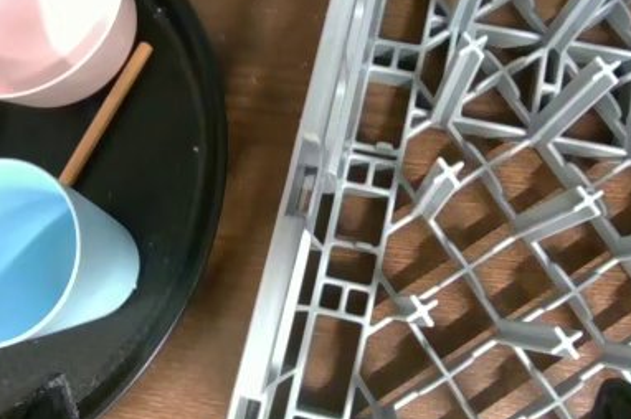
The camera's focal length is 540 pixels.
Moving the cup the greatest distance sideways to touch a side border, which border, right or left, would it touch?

Right

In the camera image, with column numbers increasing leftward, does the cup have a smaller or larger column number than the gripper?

Larger

